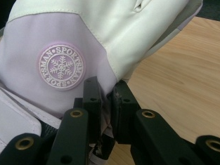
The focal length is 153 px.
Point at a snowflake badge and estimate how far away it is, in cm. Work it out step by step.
Position in the image: (60, 65)
Edge pixels: (39, 66), (83, 66)
Apparent span = 83 - 39 = 44 px
Real span: about 2.7 cm
Distance = focal length * real span / apparent span = 153 * 2.7 / 44 = 9.4 cm
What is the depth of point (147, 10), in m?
0.086
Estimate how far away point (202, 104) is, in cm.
23.7
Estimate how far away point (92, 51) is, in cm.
9.5
